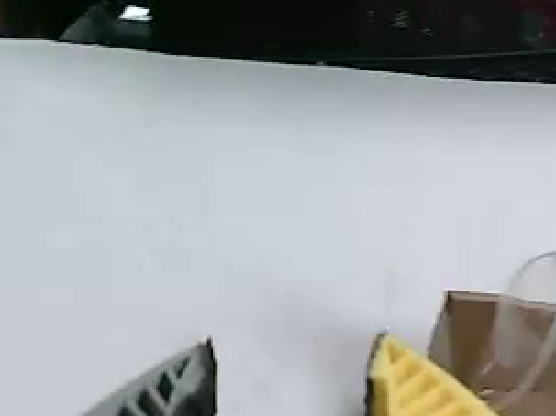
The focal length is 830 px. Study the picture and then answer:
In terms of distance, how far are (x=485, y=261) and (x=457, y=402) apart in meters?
0.300

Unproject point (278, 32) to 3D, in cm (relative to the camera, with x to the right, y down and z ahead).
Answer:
(0.0, -14.2, 66.5)

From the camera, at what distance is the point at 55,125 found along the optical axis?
456mm

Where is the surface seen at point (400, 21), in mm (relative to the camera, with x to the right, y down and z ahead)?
(96, -146, 643)

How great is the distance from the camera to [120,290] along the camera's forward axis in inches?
14.56

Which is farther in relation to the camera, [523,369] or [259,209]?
[259,209]

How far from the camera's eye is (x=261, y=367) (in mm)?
344

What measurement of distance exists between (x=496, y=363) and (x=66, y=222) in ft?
0.710

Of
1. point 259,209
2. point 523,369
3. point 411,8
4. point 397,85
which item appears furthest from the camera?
point 411,8

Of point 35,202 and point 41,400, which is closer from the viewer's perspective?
point 41,400

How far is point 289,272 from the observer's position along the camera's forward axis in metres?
0.387

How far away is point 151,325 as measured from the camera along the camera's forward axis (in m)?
0.356

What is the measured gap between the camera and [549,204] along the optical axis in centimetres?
43.8

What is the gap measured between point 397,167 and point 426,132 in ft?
0.132

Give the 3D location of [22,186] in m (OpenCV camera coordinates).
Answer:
(-0.128, -0.011, 0.416)

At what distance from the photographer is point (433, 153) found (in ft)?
1.525

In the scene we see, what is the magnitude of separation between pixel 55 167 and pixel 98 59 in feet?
0.350

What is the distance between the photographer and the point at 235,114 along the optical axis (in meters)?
0.477

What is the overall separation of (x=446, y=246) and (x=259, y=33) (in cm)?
32.1

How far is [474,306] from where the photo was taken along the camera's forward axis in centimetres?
30.9

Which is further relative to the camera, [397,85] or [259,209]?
[397,85]

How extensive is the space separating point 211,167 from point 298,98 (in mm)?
85

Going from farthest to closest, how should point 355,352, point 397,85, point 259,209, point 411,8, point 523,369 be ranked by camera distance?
point 411,8 > point 397,85 > point 259,209 > point 355,352 > point 523,369
